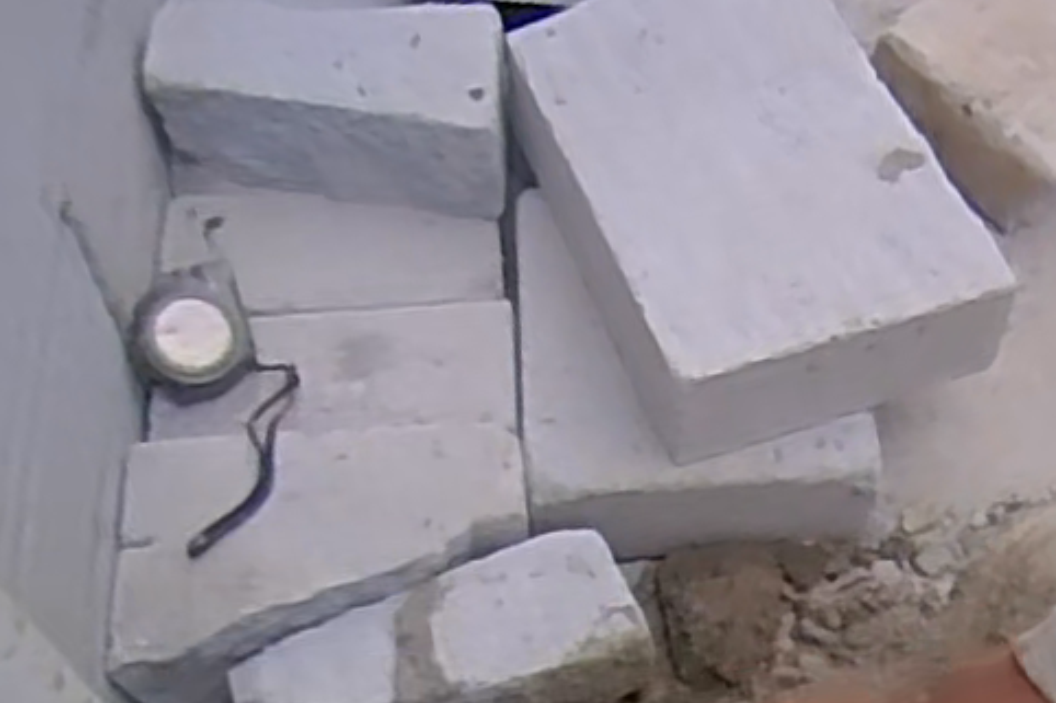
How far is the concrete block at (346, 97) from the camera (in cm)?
81.6
